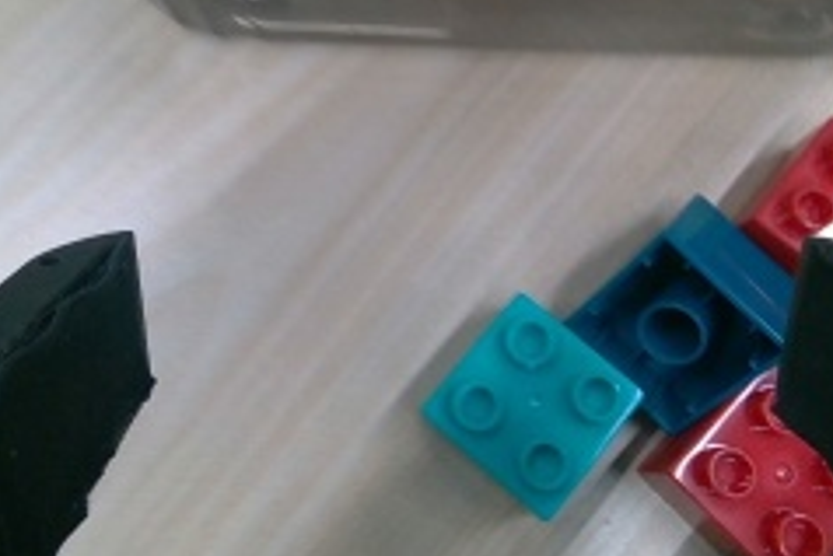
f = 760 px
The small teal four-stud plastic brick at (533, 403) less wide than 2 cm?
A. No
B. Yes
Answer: A
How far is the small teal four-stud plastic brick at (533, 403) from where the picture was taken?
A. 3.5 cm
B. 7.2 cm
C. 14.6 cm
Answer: C
